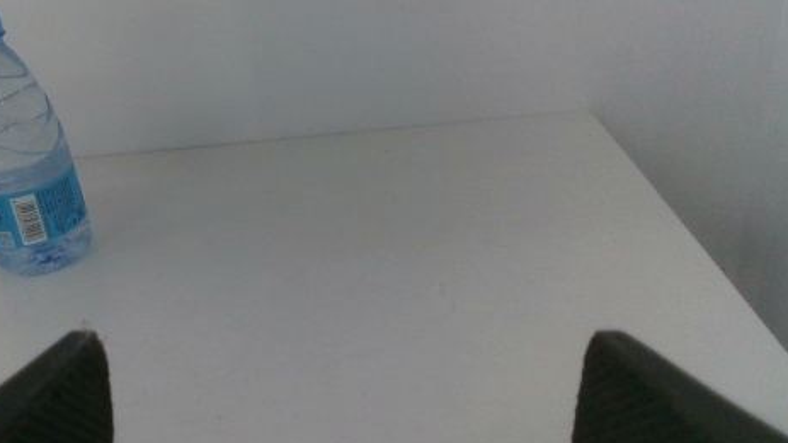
Input: What's the straight-line gap from fingertip to the bottle located at <14, 157>, in millimetres? A rough figure will do.
Output: about 391 millimetres
